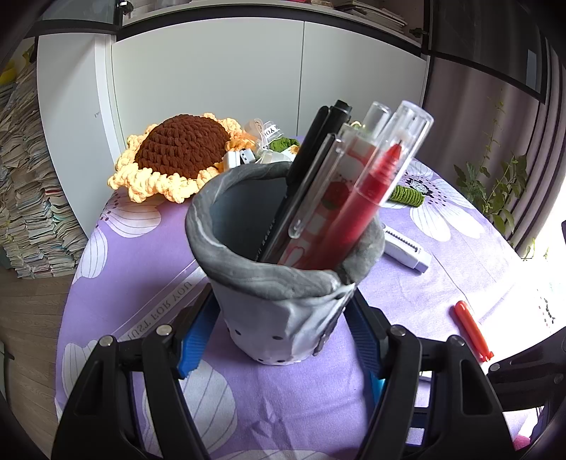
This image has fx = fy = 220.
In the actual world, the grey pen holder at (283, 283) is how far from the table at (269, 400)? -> In the real scene, the grey pen holder at (283, 283) and the table at (269, 400) are separated by 0.10 metres, point to point.
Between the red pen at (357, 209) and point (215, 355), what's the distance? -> The Euclidean distance from the red pen at (357, 209) to point (215, 355) measures 0.12 metres.
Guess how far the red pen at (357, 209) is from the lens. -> From the lens, the red pen at (357, 209) is about 0.06 metres away.
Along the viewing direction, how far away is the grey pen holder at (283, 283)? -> From the viewpoint of this photo, the grey pen holder at (283, 283) is 0.05 metres away.
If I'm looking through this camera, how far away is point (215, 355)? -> The camera sees point (215, 355) at a depth of 0.12 metres.
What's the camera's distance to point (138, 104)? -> From where the picture was taken, point (138, 104) is about 0.41 metres away.
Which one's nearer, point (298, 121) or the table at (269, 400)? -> Of the table at (269, 400) and point (298, 121), the one nearer the lens is the table at (269, 400).
